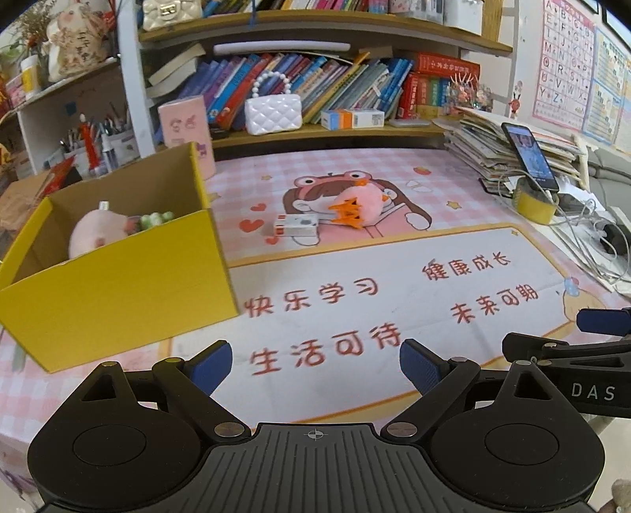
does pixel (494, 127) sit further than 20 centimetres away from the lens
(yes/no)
Yes.
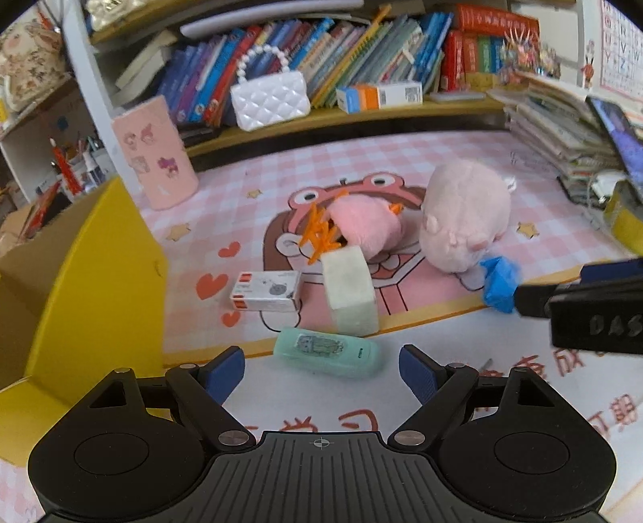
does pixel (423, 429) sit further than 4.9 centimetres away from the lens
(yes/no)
Yes.
